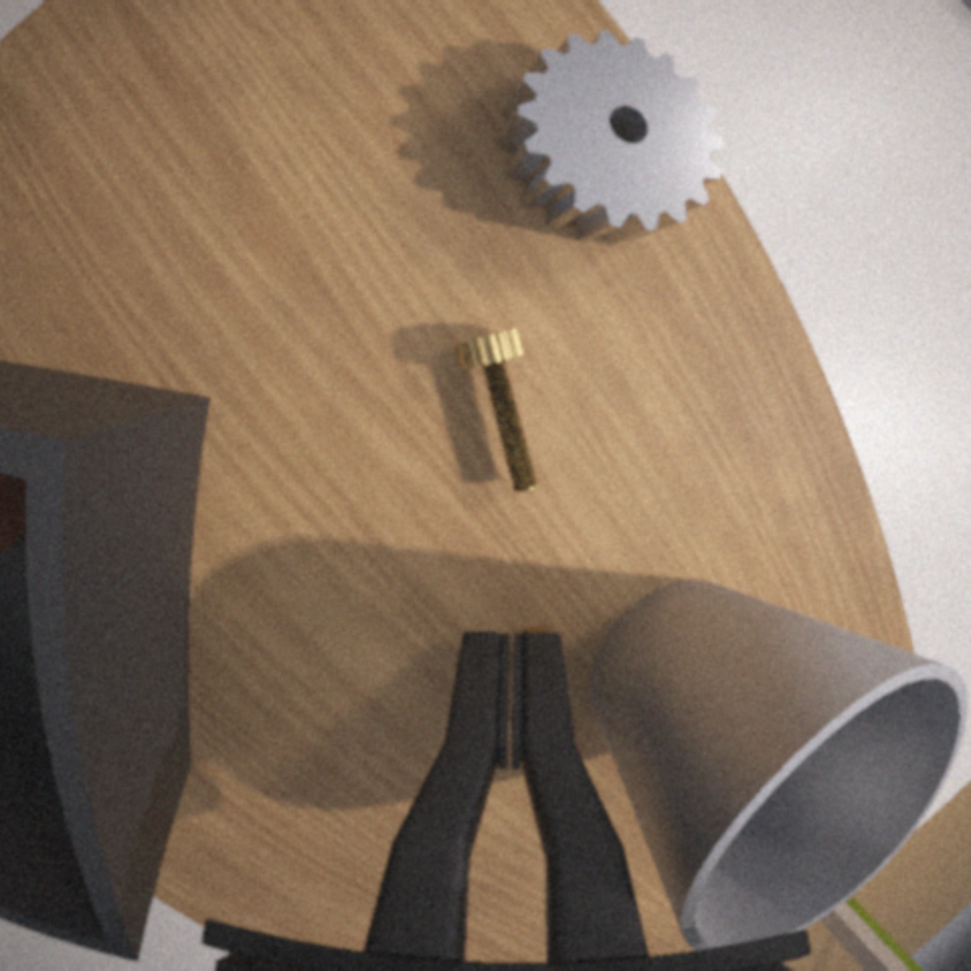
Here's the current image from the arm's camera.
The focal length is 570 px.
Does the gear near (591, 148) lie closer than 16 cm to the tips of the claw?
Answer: yes
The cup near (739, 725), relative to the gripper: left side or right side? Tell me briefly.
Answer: Right, as far as I can tell.
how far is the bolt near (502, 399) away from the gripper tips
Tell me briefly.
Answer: About 6.1 cm straight-line.
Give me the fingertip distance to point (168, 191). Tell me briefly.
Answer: Around 13.7 cm to point (168, 191).
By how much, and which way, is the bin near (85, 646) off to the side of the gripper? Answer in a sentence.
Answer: I'd say 5.7 cm to the left.
